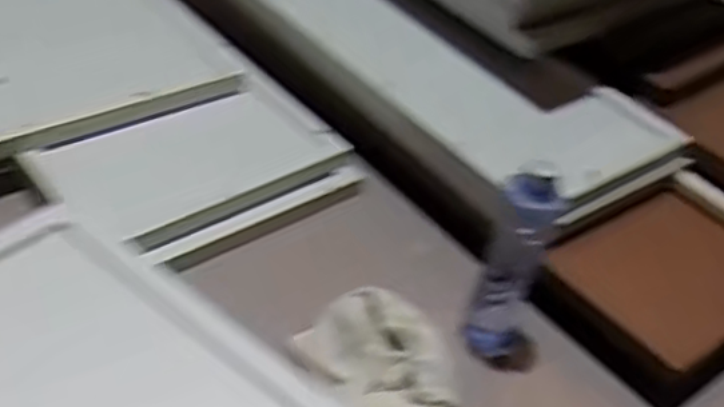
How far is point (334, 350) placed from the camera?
2.479 ft

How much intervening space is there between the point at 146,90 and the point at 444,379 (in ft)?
1.480

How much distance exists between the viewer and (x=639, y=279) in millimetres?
853

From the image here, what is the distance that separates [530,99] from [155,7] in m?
0.473

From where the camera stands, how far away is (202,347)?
58.9 cm

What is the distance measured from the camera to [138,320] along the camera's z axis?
596 mm

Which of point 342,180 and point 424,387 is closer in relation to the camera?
point 424,387

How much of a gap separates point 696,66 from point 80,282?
2.766 feet

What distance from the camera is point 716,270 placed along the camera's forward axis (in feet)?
2.747

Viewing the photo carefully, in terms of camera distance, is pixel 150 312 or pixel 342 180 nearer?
pixel 150 312

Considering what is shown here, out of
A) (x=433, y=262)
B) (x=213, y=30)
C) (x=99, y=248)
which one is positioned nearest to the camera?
(x=99, y=248)

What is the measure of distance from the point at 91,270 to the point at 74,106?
1.057 ft

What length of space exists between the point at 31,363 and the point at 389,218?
1.371 ft

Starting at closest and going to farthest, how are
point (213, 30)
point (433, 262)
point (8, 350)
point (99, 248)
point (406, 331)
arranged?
point (8, 350), point (99, 248), point (406, 331), point (433, 262), point (213, 30)

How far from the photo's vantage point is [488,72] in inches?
38.36

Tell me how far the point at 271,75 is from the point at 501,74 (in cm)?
26.8

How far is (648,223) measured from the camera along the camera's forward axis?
0.856 metres

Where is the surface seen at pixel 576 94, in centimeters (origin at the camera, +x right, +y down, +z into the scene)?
(23.4, -11.9, 93.6)

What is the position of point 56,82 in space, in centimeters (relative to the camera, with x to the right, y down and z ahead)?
(-32.1, -12.8, 90.1)

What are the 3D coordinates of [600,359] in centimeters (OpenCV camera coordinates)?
(22.0, 14.4, 79.1)

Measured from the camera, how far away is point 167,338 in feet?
1.943

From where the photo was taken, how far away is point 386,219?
2.922ft

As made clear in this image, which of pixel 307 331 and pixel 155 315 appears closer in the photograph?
pixel 155 315
